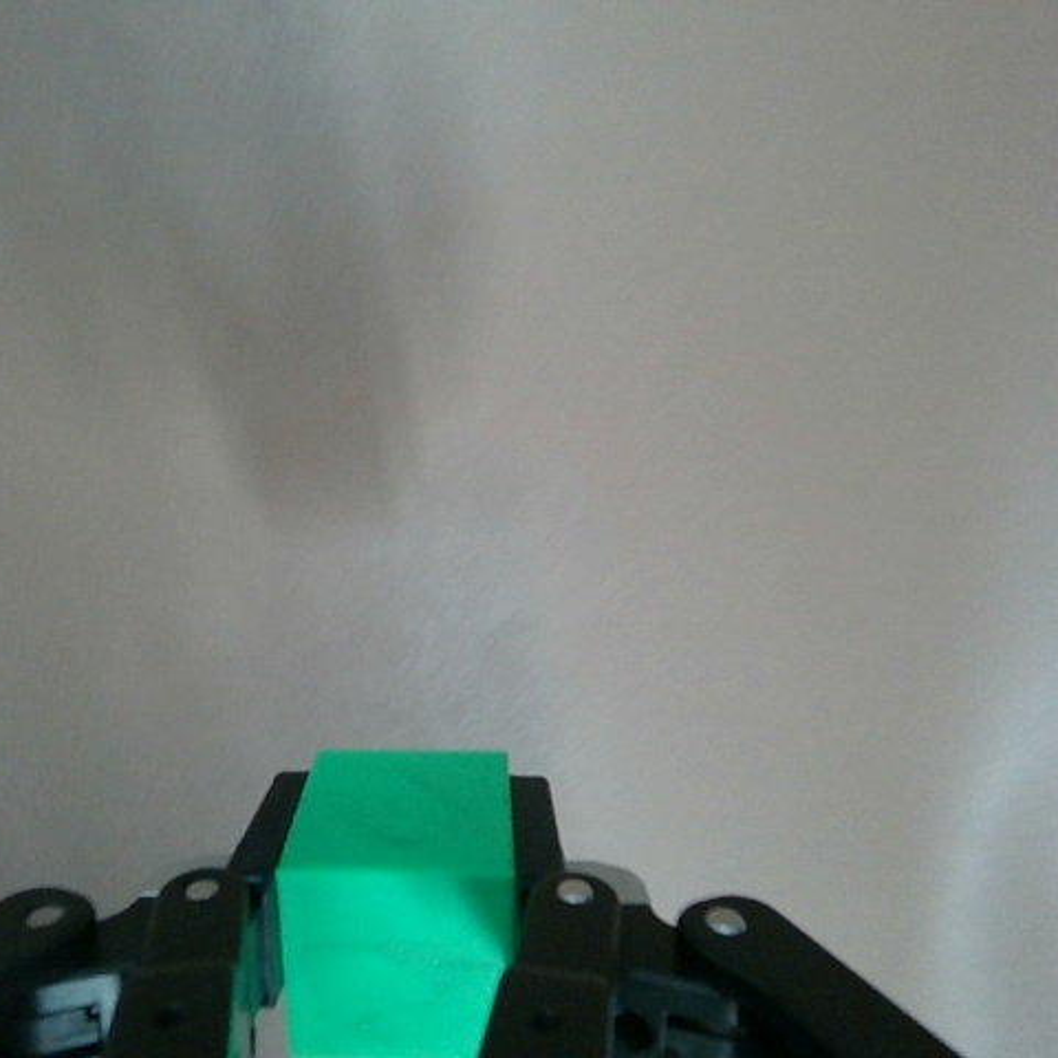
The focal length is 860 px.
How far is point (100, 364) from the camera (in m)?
0.227
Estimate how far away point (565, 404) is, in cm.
24.9
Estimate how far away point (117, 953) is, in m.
0.110
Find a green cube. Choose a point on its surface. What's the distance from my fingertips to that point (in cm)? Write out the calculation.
Where the fingertips would meet: pixel (411, 861), depth: about 16.4 cm
Green cube: pixel (397, 876), depth: about 12.2 cm
Forward = object depth - fingertip depth = 12.2 - 16.4 = -4.2 cm
Right of the fingertips: about 0.1 cm
Down from the fingertips: about -1.4 cm
Distance = sqrt(forward^2 + right^2 + down^2) = sqrt((-4.2)^2 + 0.1^2 + (-1.4)^2) = 4.4 cm
